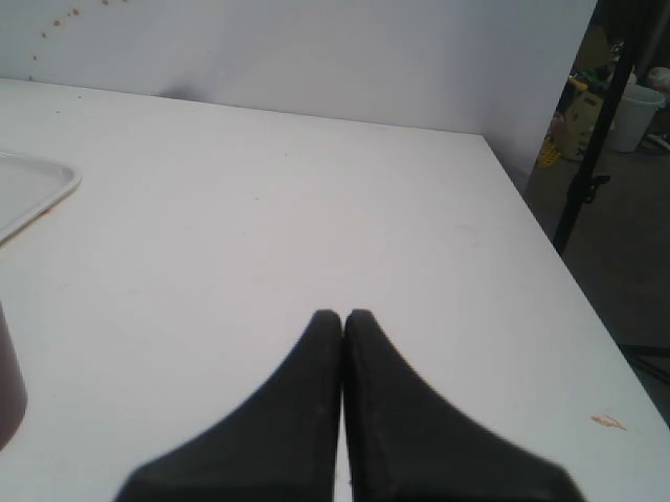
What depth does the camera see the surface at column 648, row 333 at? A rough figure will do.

About 158 centimetres from the camera.

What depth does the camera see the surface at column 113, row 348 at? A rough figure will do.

About 34 centimetres from the camera.

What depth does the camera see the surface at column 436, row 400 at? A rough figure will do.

About 8 centimetres from the camera.

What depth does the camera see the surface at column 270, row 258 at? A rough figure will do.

About 44 centimetres from the camera.

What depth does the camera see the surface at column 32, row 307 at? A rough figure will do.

About 36 centimetres from the camera.

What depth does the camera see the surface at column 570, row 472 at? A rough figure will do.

About 30 centimetres from the camera.

